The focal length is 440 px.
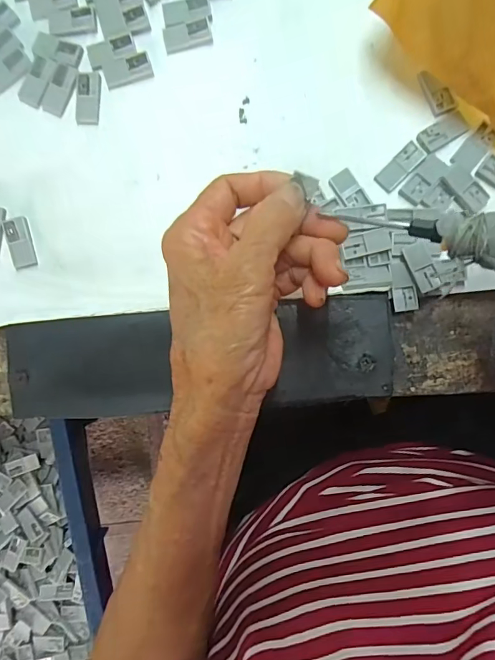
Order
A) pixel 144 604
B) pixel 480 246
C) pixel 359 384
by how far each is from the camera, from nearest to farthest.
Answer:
1. pixel 480 246
2. pixel 144 604
3. pixel 359 384

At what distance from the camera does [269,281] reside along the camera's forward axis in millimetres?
179

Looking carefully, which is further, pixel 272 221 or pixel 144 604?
pixel 144 604

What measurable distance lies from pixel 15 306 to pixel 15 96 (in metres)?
0.12

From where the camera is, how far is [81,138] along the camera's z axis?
25.6 centimetres

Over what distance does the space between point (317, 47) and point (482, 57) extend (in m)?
0.09

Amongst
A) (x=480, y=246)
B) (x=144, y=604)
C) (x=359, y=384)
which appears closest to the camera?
(x=480, y=246)

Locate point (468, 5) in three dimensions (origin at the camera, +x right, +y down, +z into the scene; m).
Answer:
(0.122, -0.179, 0.242)

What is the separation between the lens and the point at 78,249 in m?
0.26

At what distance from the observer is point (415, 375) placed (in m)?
0.25

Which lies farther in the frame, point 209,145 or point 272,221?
point 209,145

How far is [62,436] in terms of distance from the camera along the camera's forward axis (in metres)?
0.36

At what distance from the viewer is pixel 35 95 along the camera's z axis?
255 mm

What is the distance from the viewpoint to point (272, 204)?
7.51 inches

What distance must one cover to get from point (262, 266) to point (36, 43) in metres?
0.21

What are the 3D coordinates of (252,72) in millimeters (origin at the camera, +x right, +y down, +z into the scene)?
(3, -150, 256)

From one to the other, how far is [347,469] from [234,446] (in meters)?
0.13

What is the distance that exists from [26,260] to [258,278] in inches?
6.08

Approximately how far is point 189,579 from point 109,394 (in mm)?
101

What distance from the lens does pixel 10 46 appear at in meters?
0.26

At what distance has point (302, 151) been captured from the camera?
0.25 metres

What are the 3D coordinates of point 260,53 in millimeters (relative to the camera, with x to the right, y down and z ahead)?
(7, -161, 256)

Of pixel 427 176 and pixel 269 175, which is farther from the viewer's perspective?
pixel 427 176
